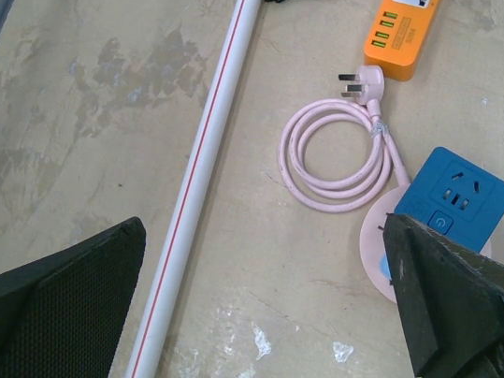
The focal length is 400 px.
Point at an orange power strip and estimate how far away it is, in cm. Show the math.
Position in the image: (410, 1)
Opposite edges: (380, 8), (429, 27)
Size in pixels = sqrt((429 - 380)**2 + (27 - 8)**2) = 53 px
Actual size ~ 4.9 cm
Distance = focal length * actual size / size in pixels = 400 * 4.9 / 53 = 37.0 cm
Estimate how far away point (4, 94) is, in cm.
50.2
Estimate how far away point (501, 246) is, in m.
0.330
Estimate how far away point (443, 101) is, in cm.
37.3
